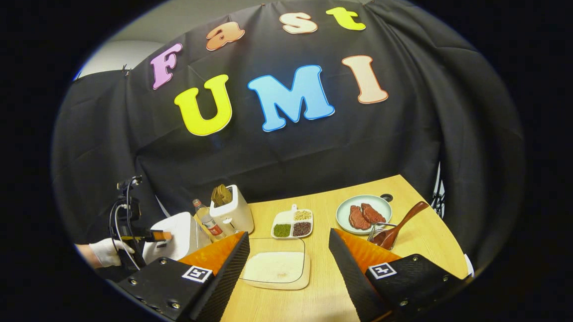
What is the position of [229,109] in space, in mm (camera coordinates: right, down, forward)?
(-263, -274, 682)

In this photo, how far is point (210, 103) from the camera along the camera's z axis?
676 mm

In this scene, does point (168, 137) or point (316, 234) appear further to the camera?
point (168, 137)

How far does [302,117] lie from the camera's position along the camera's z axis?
70.2 centimetres

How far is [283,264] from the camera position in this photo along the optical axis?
1.246 feet

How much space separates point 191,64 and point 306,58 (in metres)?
0.607

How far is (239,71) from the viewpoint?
63.2 cm

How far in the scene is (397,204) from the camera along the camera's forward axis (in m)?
0.495

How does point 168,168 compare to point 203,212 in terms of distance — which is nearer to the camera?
point 203,212

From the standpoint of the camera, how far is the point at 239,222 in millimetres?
516

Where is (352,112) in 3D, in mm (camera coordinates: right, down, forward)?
(307, -260, 686)

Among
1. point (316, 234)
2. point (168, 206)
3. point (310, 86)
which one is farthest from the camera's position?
point (168, 206)

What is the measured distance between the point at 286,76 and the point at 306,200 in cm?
64.7

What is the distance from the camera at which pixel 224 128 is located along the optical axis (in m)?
0.716

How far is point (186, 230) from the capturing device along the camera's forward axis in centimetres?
39.9

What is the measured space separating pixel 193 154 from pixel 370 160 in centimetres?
92.1

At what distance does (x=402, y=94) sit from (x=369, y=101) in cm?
23.3
